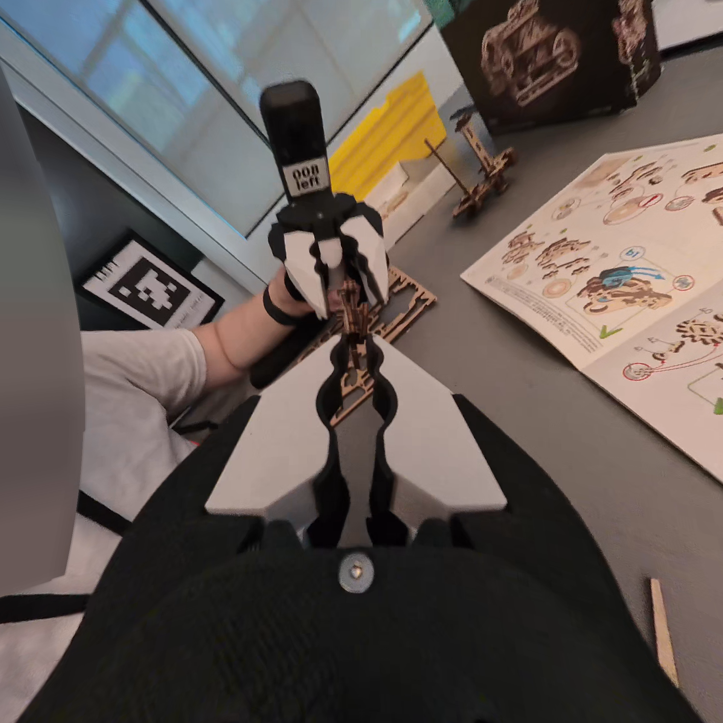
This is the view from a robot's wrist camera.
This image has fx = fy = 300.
<question>From where the camera is, is the cut-out wooden sheet @ (407, 297) the more distant one compared to the open instruction booklet @ (606, 293)? Yes or no?</question>
<answer>Yes</answer>
<question>How far off is the wooden stick @ (663, 633) from whoever took this picture? No need to be exact. Don't use digits.</question>
<answer>Ninety-seven millimetres</answer>
<question>ok so the black box @ (555, 58) and the point at (131, 717), which one is further away from the camera in this shot</question>
<answer>The black box @ (555, 58)</answer>
